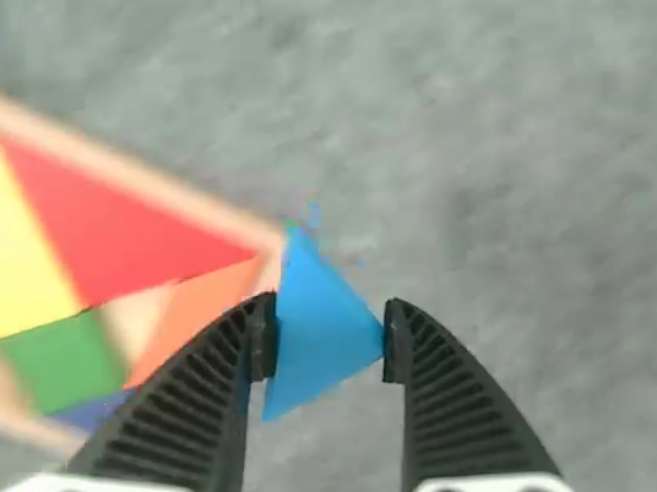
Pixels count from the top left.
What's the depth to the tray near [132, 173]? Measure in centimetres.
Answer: 21.0 centimetres
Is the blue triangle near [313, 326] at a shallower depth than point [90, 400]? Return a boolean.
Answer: true
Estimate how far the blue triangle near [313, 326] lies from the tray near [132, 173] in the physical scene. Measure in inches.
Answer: 4.6 inches
